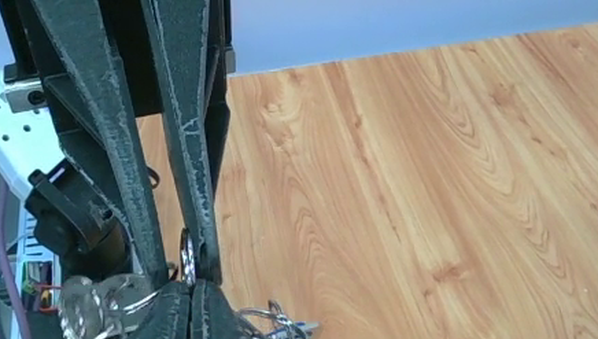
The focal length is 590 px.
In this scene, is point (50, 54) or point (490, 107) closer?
point (50, 54)

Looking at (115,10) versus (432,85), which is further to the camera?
(432,85)

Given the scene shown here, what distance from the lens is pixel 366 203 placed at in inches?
24.73

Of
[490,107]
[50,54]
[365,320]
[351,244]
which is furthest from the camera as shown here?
[490,107]

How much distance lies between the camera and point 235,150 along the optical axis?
0.668 meters

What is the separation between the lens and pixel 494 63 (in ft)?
2.569

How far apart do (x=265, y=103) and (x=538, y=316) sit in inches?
14.47

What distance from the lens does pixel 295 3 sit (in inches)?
30.08

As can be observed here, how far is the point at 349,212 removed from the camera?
0.620 m

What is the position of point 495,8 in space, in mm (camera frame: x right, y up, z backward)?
(250, 207, -849)

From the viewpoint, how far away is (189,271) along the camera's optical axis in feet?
0.457

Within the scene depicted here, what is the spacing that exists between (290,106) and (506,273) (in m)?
0.299

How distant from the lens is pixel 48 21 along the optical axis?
13.6 centimetres

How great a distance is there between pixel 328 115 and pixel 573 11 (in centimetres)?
40.0

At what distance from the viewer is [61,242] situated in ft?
1.465

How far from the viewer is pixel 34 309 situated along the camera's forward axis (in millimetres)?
519

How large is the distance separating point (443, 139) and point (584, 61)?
22.4 cm

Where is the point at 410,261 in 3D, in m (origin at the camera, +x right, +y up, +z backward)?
(0.104, -0.089, -0.585)

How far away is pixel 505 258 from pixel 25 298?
46.1 cm

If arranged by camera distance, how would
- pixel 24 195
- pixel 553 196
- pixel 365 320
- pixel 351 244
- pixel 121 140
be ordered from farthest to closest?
pixel 553 196 > pixel 351 244 > pixel 365 320 > pixel 24 195 > pixel 121 140

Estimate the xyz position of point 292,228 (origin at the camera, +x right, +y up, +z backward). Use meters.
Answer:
(-0.008, -0.060, -0.603)

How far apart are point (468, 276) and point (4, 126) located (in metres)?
0.431

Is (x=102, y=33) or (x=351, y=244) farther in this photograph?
(x=351, y=244)
